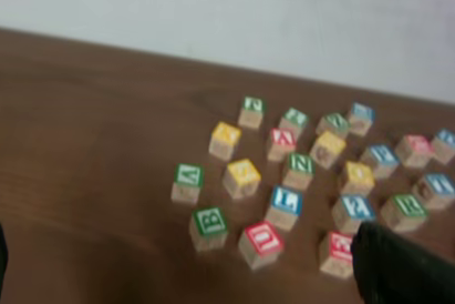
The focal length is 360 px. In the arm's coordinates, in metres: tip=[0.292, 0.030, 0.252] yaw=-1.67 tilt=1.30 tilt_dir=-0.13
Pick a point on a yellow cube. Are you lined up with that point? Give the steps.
Yellow cube: pixel (226, 134)
Spot straight below the gripper: below the image
Offset right in the image ≈ 0.088 m
Offset up in the image ≈ 0.272 m
Image right, in the arm's axes = (cos(yaw), sin(yaw)) = (cos(-1.67), sin(-1.67)) = (-0.099, -0.995)
Image up, in the arm's axes = (-sin(yaw), cos(yaw)) = (0.995, -0.099)
Move = offset right × image right + offset up × image up = 0.088 × (-0.099, -0.995) + 0.272 × (0.995, -0.099) = (0.262, -0.114) m
Goal = tip + move = (0.292, 0.030) + (0.262, -0.114) = (0.554, -0.084) m
Distance to move = √(0.262² + (-0.114)²) = 0.286 m
Lined up (within 0.02 m)? 0.286 ≥ 0.02, so no
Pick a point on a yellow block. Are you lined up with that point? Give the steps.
Yellow block: pixel (241, 169)
Spot straight below the gripper: below the image
Offset right in the image ≈ 0.101 m
Offset up in the image ≈ 0.218 m
Image right, in the arm's axes = (cos(yaw), sin(yaw)) = (cos(-1.67), sin(-1.67)) = (-0.099, -0.995)
Image up, in the arm's axes = (-sin(yaw), cos(yaw)) = (0.995, -0.099)
Move = offset right × image right + offset up × image up = 0.101 × (-0.099, -0.995) + 0.218 × (0.995, -0.099) = (0.207, -0.122) m
Goal = tip + move = (0.292, 0.030) + (0.207, -0.122) = (0.499, -0.092) m
Distance to move = √(0.207² + (-0.122)²) = 0.240 m
Lined up (within 0.02 m)? 0.240 ≥ 0.02, so no
